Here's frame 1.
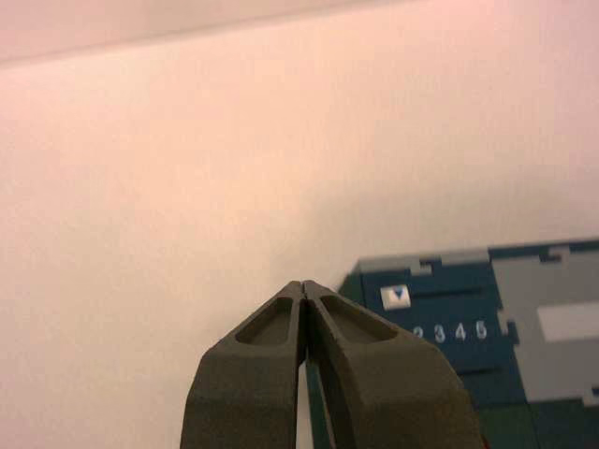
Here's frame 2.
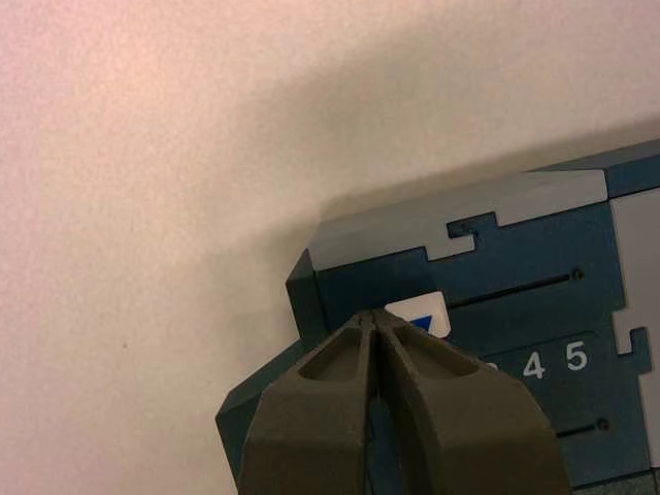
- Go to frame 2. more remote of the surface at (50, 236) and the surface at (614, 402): The surface at (50, 236).
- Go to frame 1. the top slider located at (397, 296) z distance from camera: 30cm.
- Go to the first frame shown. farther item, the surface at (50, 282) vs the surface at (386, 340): The surface at (50, 282).
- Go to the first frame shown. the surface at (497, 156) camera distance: 44cm.
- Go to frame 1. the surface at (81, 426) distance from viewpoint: 34cm.
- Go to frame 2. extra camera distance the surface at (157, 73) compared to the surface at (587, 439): 7cm.
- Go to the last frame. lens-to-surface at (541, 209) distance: 14cm.
